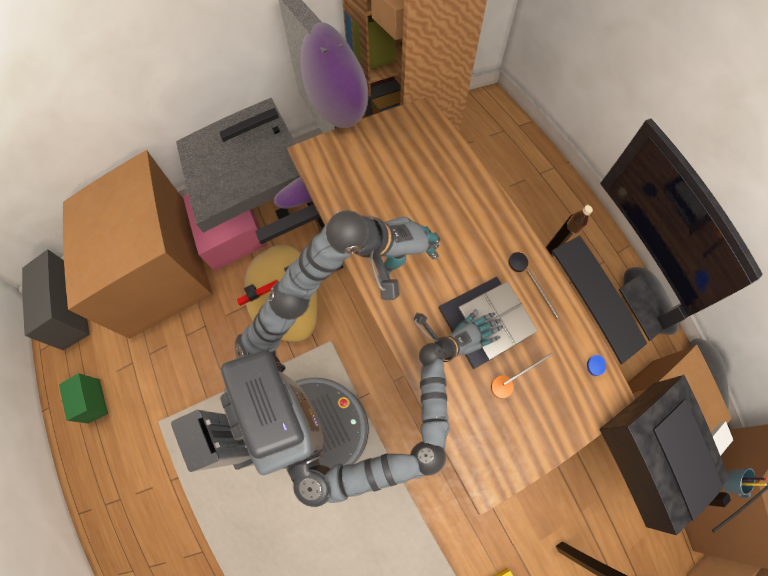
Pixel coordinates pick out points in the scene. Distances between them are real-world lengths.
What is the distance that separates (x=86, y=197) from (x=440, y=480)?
232.8 centimetres

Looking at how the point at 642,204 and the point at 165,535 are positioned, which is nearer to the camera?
the point at 642,204

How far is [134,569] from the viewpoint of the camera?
1.449 m

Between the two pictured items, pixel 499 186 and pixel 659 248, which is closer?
pixel 659 248

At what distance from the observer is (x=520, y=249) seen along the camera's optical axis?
1273mm

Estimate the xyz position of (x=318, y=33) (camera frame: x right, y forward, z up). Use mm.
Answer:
(-223, 1126, 868)

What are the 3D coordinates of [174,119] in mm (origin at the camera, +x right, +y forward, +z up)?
(-1102, 1721, 886)

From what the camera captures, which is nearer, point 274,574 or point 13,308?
point 274,574

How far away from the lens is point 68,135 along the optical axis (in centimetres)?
139.2

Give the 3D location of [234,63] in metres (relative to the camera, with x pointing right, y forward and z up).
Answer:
(-0.744, 1.627, 1.117)

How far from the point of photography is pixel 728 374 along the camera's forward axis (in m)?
1.661

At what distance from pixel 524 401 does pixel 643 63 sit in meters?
1.761

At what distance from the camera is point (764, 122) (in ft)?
3.208

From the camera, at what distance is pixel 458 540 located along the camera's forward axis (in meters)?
1.575

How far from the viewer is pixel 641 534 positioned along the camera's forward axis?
151.6cm

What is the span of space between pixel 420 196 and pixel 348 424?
3.147ft

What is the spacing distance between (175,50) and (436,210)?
55.42 inches

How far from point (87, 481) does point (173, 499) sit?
62.9cm

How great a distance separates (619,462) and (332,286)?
5.108 feet

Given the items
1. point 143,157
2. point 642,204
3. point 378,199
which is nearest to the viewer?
point 642,204

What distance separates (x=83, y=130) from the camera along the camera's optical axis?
143.0 cm

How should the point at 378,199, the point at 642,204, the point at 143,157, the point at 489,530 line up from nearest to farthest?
the point at 642,204 < the point at 378,199 < the point at 489,530 < the point at 143,157

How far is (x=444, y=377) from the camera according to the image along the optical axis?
0.907 metres
